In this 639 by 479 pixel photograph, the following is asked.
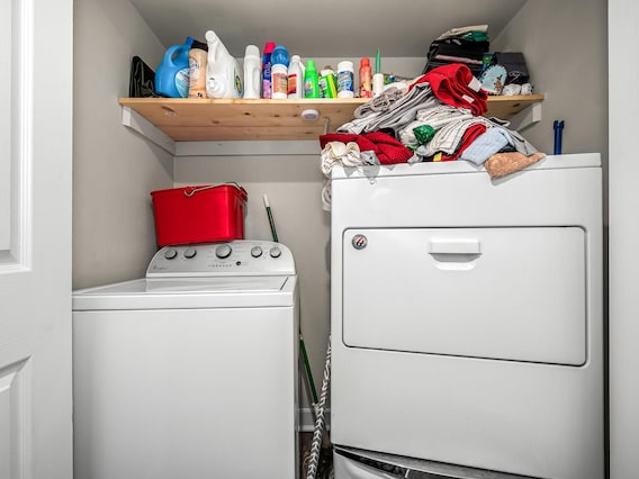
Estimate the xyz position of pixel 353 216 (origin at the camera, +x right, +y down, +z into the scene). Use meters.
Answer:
(0.12, -0.08, 1.01)

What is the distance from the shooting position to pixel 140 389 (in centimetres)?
89

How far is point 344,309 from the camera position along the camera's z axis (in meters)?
1.01

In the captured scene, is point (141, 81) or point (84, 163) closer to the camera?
point (84, 163)

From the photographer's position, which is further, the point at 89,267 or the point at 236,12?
the point at 236,12

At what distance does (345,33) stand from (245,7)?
559mm

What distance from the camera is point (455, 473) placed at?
0.93 m

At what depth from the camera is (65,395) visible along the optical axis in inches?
30.5

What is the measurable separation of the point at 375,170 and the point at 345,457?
1.01 m

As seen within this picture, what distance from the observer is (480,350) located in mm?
924

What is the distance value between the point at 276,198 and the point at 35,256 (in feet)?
4.58

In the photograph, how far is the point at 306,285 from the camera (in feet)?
6.54

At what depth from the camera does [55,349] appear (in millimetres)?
746

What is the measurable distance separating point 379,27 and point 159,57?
51.7 inches

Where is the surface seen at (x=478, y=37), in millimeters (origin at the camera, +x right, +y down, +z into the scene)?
(826, -1051, 1513)

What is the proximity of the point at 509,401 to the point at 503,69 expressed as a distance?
1492mm

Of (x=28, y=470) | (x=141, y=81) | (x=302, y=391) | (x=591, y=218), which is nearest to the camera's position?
(x=28, y=470)

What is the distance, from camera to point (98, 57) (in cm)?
120

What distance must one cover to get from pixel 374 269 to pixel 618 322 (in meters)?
0.65

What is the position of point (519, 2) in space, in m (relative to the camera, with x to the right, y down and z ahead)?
(1.01, -1.20, 1.47)

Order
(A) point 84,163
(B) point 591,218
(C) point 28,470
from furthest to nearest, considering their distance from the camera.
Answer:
(A) point 84,163, (B) point 591,218, (C) point 28,470

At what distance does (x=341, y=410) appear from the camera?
1018 millimetres

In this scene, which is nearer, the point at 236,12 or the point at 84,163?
the point at 84,163
